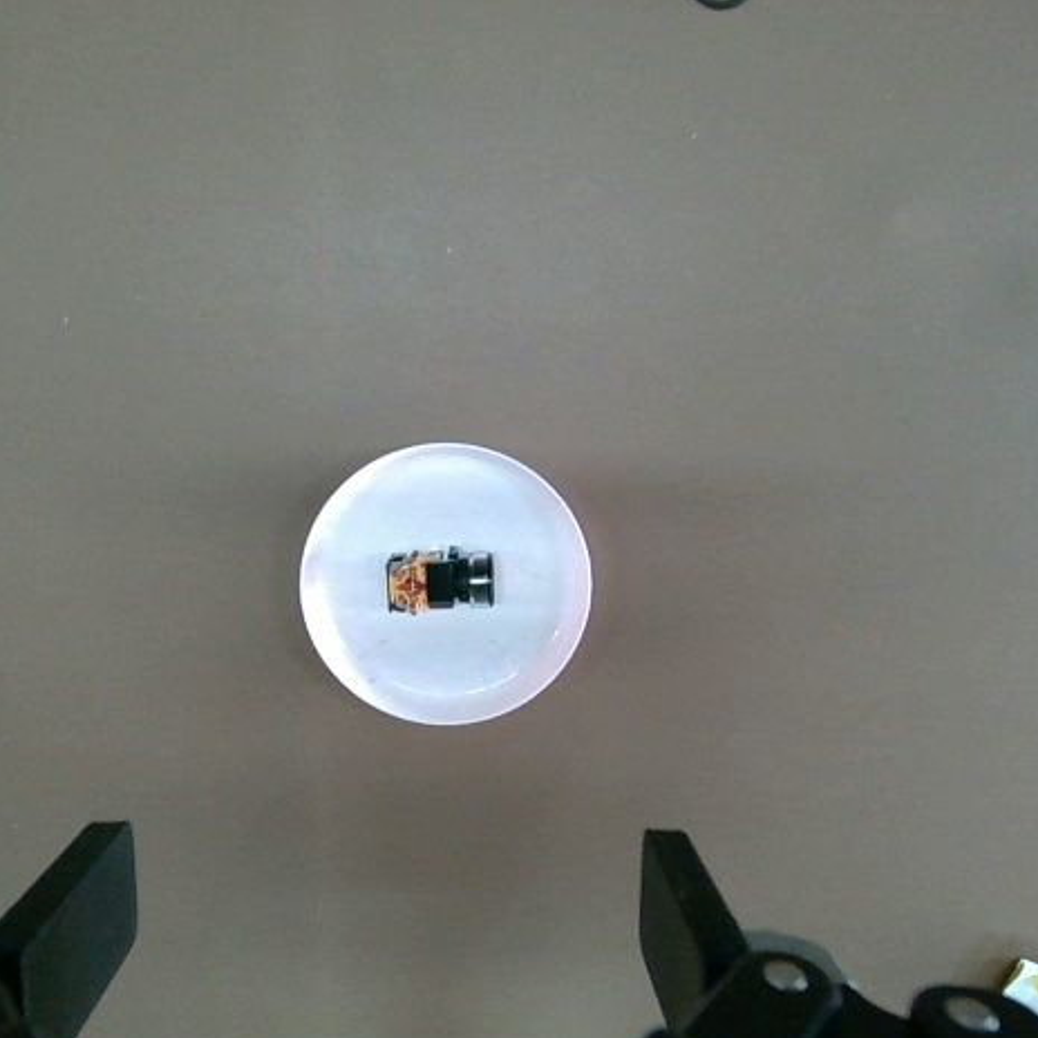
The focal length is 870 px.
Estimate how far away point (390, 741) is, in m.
0.589
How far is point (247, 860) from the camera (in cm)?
60.5
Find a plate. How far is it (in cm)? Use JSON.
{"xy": [455, 665], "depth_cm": 57.6}
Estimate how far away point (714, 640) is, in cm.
57.4
